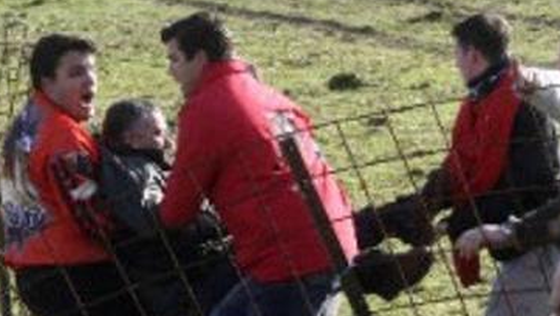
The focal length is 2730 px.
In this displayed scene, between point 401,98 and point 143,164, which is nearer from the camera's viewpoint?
point 143,164

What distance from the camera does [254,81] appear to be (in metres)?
8.54

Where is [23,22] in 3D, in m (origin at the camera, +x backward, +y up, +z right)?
(-22.30, 1.11, -2.09)

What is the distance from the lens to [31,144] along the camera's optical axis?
884 centimetres

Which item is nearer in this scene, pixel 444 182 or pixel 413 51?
pixel 444 182

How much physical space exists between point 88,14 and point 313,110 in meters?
5.72

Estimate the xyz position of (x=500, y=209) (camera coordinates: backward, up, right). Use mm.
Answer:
(-8620, -163, 693)

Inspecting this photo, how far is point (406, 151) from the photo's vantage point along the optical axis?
15.4m

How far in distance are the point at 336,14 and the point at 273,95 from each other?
13.3m

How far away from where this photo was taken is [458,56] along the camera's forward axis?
339 inches

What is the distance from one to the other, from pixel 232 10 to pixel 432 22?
233 cm

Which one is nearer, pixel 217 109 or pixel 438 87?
pixel 217 109

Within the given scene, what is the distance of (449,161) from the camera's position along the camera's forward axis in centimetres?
866

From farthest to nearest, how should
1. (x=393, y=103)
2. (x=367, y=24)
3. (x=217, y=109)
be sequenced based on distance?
(x=367, y=24)
(x=393, y=103)
(x=217, y=109)

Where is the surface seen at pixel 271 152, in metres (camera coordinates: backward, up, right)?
(-8.32, 0.02, -0.03)

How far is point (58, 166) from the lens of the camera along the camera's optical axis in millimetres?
8724

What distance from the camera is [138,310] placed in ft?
29.2

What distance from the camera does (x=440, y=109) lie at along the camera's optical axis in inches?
658

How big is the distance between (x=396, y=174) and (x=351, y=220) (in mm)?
6063

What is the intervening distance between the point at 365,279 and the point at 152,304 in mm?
856

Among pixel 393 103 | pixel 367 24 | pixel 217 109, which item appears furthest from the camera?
pixel 367 24

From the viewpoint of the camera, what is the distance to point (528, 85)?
328 inches

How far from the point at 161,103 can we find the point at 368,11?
4.57 meters
